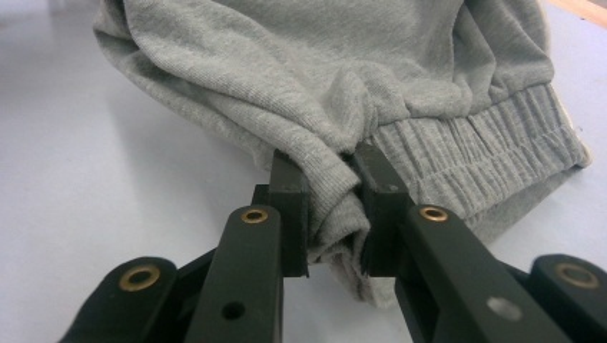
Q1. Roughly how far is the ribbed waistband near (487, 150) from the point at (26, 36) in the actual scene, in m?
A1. 0.344 m

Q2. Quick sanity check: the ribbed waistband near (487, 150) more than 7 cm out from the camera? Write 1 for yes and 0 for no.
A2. 1

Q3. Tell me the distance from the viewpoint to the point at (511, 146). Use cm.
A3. 15.2 cm

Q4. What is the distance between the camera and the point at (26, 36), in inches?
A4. 9.9 in

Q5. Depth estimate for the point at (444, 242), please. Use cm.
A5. 6.3 cm

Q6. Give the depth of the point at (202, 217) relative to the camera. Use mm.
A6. 156 mm

